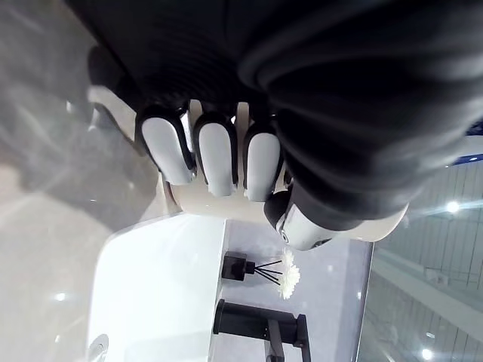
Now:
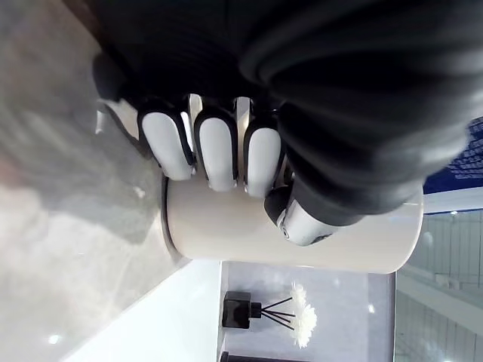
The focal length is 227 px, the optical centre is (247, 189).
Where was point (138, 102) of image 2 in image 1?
on the gripper
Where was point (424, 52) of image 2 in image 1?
on the gripper
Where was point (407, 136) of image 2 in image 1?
on the gripper
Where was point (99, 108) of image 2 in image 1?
on the gripper
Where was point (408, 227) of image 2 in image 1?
hidden
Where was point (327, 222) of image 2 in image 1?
on the gripper
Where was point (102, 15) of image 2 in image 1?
on the gripper
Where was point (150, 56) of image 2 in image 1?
on the gripper
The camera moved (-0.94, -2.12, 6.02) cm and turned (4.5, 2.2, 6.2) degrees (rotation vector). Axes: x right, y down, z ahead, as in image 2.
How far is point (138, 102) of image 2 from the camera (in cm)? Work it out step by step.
Same point in image 1: it moves with the camera, so can't triangulate
Depth: about 10.3 cm
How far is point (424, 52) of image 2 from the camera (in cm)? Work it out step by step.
Same point in image 1: it moves with the camera, so can't triangulate
Depth: about 3.7 cm
